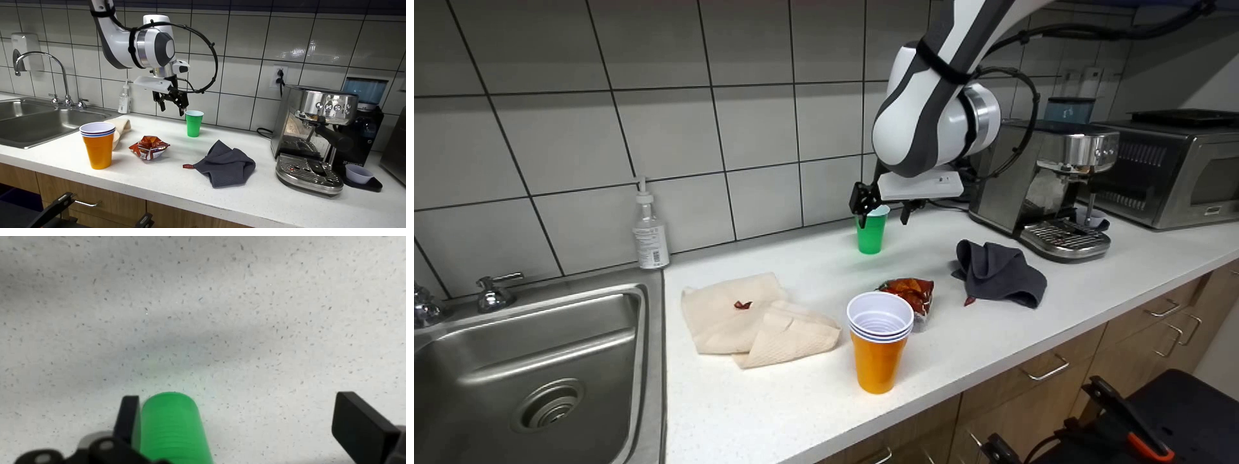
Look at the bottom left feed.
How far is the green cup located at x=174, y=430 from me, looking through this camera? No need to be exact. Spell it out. Thirty centimetres
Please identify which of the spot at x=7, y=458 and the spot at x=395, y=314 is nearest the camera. The spot at x=395, y=314
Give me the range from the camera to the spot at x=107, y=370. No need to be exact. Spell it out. Thirty-three centimetres
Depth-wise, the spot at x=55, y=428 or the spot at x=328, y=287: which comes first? The spot at x=328, y=287
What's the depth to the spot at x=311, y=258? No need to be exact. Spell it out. Twenty-eight centimetres
